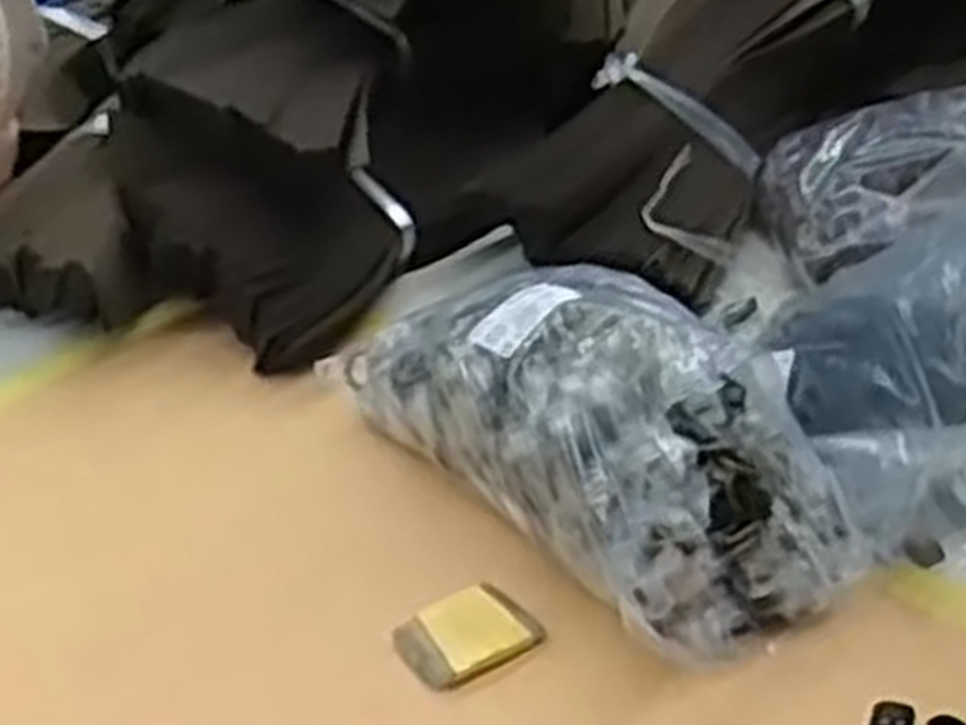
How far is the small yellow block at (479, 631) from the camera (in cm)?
62.6
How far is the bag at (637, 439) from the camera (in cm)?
68.3
